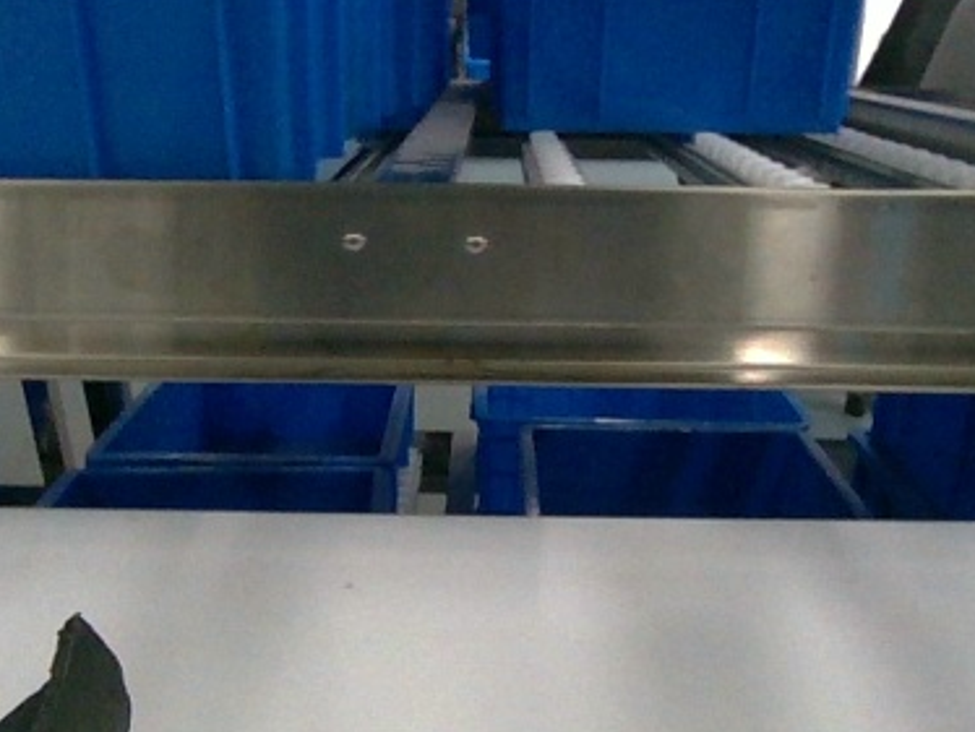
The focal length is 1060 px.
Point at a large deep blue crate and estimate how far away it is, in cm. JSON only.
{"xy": [629, 32], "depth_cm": 92.5}
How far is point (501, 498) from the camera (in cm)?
129.4
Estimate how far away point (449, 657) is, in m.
0.488
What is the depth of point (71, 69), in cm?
47.9
